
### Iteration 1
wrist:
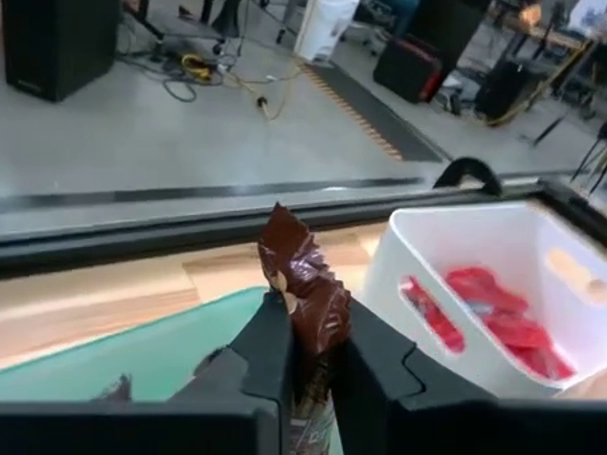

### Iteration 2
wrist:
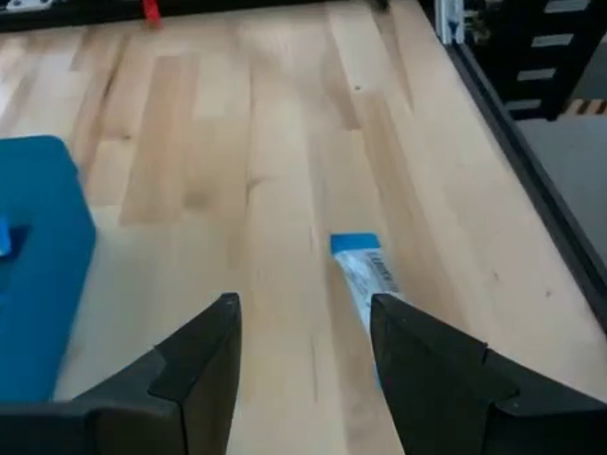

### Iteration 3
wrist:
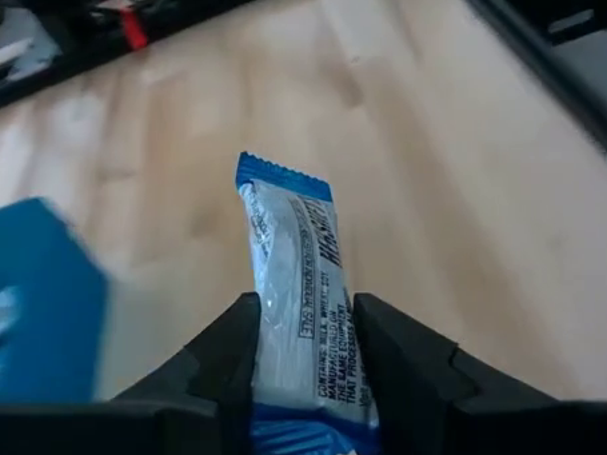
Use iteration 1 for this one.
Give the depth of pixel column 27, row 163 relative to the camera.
around 1.60 meters
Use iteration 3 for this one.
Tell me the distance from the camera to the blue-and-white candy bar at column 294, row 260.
around 0.10 meters
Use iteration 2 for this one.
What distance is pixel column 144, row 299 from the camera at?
around 0.25 meters
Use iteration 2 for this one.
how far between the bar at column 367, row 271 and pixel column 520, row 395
around 0.18 meters
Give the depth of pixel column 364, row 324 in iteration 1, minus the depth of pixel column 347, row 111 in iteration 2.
-0.27 meters
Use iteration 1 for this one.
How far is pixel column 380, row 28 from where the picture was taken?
around 4.91 meters
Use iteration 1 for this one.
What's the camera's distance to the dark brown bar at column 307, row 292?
around 0.09 meters
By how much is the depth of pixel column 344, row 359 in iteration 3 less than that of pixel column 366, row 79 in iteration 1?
4.03 meters
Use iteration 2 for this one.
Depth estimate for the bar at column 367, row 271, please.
around 0.24 meters
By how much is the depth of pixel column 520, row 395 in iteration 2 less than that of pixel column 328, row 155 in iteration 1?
2.53 meters
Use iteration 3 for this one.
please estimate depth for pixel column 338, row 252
around 0.11 meters
